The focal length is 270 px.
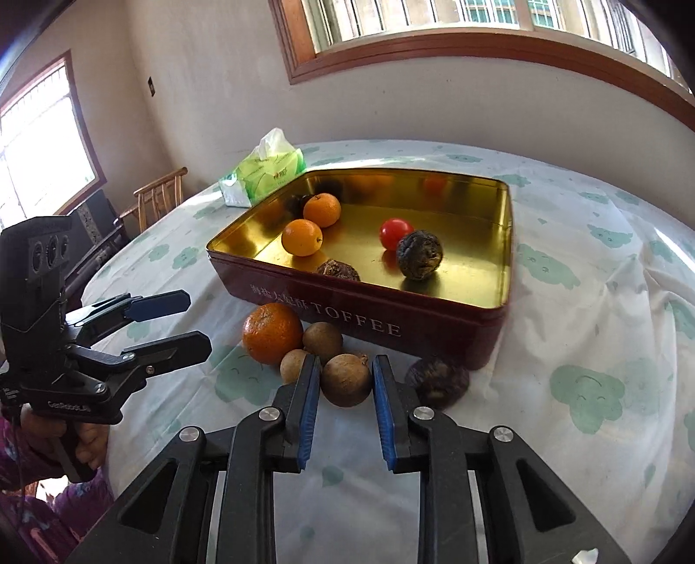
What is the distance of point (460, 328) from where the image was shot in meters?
0.12

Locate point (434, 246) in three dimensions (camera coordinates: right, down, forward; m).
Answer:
(0.063, -0.035, 0.182)

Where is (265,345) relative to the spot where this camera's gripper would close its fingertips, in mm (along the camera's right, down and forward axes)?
(-49, -7, 23)

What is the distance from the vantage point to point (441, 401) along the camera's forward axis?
0.11 metres

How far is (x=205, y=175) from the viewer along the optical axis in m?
1.64

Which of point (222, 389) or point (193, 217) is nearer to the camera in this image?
point (222, 389)

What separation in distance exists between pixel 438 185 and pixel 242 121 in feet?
3.95

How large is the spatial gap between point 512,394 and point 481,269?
0.357ft

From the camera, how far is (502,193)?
0.21 m

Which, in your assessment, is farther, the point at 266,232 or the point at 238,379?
the point at 266,232

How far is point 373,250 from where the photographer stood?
0.24m

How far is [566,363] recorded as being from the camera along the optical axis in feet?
0.39

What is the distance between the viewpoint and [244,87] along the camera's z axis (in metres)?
0.85

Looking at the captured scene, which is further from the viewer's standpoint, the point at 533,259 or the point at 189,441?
the point at 533,259

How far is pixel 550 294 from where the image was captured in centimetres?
16.1

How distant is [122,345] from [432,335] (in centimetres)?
30.6

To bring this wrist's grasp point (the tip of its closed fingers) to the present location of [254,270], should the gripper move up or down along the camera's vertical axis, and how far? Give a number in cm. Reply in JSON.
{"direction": "up", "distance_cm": 5.4}

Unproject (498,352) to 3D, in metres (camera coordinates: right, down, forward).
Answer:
(0.094, 0.035, 0.143)

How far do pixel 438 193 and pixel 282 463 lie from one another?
10.50 inches

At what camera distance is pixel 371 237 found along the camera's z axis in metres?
0.26

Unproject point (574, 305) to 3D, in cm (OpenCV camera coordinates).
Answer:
(17.4, 0.8, 14.8)

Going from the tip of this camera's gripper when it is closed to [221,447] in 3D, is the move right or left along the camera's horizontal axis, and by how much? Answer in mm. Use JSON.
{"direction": "left", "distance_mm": 39}

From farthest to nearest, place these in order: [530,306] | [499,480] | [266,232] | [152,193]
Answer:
[152,193], [266,232], [530,306], [499,480]

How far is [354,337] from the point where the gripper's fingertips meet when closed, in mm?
47

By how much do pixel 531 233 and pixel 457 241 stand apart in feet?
0.28

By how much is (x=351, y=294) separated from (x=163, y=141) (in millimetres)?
2891

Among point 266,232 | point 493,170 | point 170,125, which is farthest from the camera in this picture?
point 170,125
